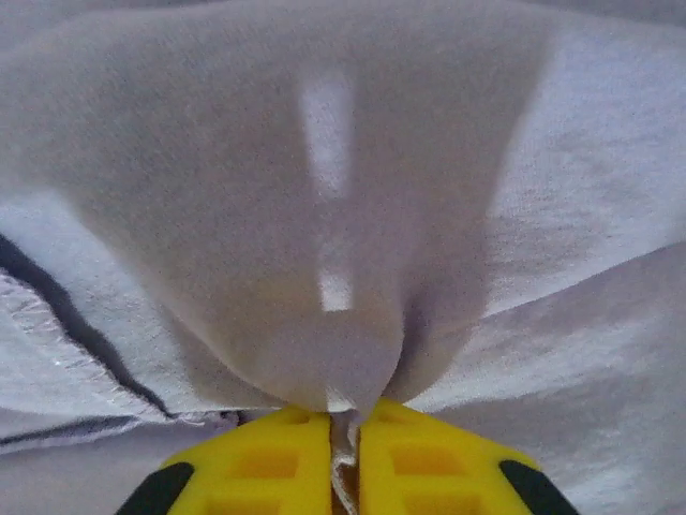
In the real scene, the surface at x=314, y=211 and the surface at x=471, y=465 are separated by 5.0 centimeters, point to point.
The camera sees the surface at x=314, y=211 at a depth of 8.1 centimeters.
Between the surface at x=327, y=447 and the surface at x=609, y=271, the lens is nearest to the surface at x=327, y=447.
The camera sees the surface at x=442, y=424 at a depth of 7.5 centimeters.
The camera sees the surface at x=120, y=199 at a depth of 7.7 centimeters.
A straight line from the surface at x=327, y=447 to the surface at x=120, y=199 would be 5.7 centimeters long.
